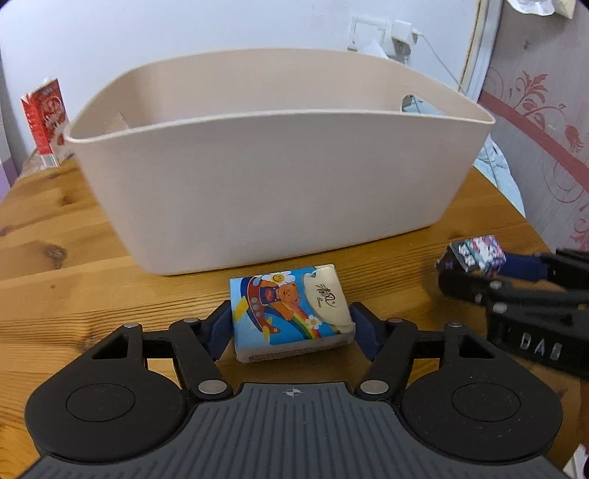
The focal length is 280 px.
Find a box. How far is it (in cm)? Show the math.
Location: (285, 313)
Endpoints: (233, 321), (347, 304)
Size in the image = sqrt((347 - 233)^2 + (321 - 304)^2) = 115 px
Actual size: about 5.8 cm
Distance = focal length * actual size / size in the image = 280 * 5.8 / 115 = 14.1 cm
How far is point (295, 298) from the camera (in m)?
0.137
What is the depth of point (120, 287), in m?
0.174
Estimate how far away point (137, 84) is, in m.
0.204
